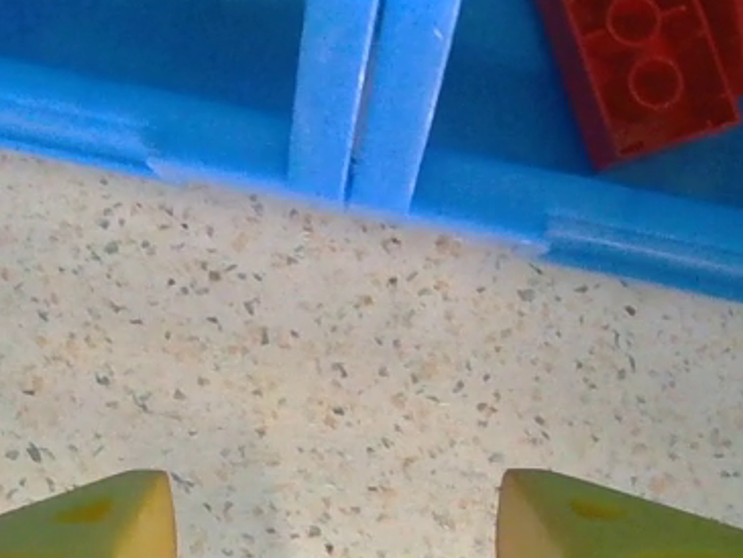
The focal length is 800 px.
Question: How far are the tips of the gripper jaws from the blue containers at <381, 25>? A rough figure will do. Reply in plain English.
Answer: The blue containers at <381, 25> lies roughly 0.07 m from the fingertips.

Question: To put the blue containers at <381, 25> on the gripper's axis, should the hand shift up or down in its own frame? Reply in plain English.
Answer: In the end effector's frame, the vertical direction toward the blue containers at <381, 25> is up.

